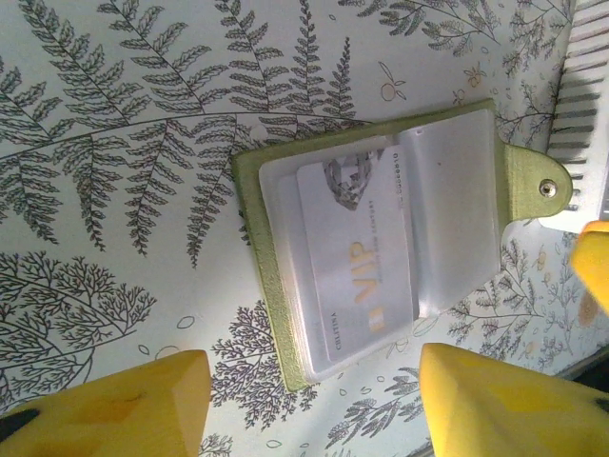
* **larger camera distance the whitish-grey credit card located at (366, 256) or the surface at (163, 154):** the whitish-grey credit card located at (366, 256)
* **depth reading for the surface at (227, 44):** 5.1 inches
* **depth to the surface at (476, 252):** 8.0 inches
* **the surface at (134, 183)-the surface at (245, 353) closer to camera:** the surface at (134, 183)
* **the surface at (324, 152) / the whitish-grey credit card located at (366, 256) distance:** 1.9 inches
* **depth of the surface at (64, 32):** 4.1 inches
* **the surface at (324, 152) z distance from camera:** 5.7 inches
